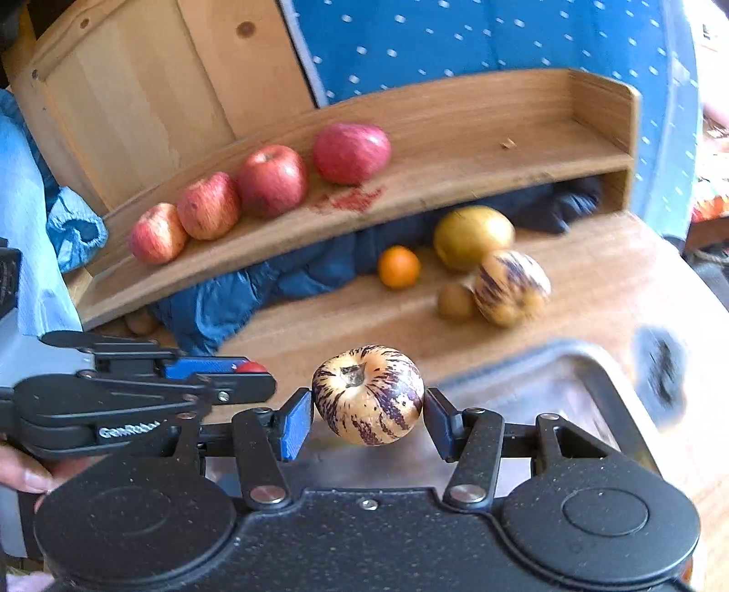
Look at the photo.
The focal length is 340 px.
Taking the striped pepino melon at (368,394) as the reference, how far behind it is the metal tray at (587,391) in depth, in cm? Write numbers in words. five centimetres
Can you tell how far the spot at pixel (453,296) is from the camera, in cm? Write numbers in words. twenty-four centimetres
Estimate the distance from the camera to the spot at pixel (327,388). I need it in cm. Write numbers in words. fourteen centimetres
